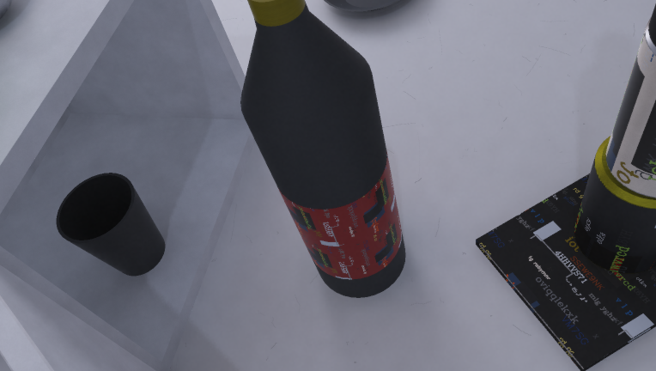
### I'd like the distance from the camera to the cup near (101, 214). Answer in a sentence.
The cup near (101, 214) sits about 55.7 centimeters away.

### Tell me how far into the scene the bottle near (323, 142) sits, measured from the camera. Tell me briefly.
34.0 centimeters from the camera.

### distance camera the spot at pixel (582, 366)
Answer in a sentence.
The camera is 43.8 centimeters from the spot at pixel (582, 366).

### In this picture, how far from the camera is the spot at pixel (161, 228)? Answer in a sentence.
That's 59.4 centimeters.

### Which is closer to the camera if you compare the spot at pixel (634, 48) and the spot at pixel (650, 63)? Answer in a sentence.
That's the spot at pixel (650, 63).

